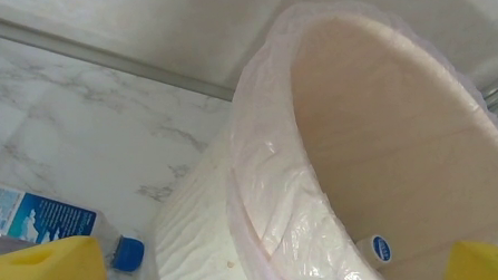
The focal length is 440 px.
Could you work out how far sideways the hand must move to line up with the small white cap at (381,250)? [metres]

0.103 m to the right

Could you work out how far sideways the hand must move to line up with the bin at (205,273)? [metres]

0.049 m to the left

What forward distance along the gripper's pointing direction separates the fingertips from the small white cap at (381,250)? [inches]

~9.5 in

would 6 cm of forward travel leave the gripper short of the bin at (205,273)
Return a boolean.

true

